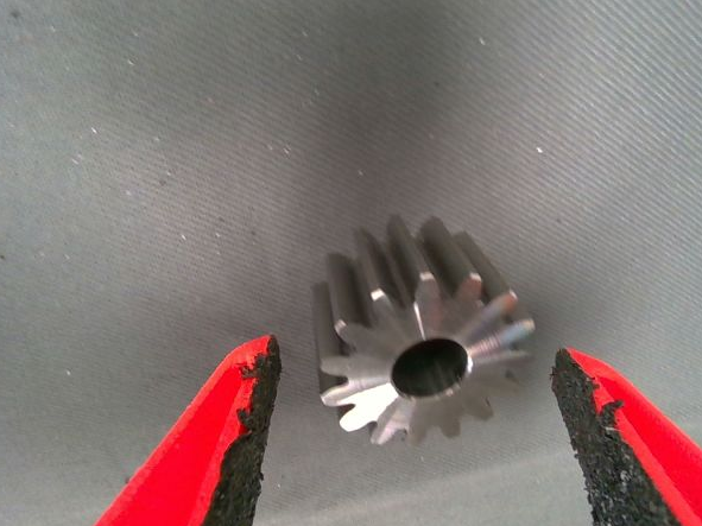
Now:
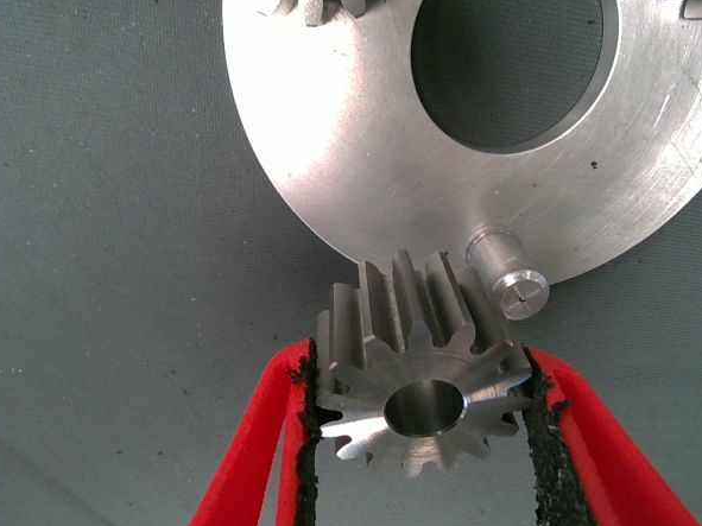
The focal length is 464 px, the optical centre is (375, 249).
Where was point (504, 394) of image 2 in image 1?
on the gripper
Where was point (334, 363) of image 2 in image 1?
on the gripper
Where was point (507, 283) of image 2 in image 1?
moved
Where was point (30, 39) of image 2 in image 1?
out of view
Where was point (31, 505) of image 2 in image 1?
out of view
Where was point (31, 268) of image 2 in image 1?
out of view
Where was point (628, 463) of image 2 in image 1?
on the gripper
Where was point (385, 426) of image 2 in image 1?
moved
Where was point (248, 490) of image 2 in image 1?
on the gripper
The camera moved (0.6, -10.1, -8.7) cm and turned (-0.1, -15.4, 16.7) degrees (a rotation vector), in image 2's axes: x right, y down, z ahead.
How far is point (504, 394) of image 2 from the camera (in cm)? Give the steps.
Match in image 1: it moves with the camera, so can't triangulate
Depth by eye ~ 8.6 cm
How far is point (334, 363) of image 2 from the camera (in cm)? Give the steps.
Match in image 1: it moves with the camera, so can't triangulate
Depth by eye ~ 7.9 cm
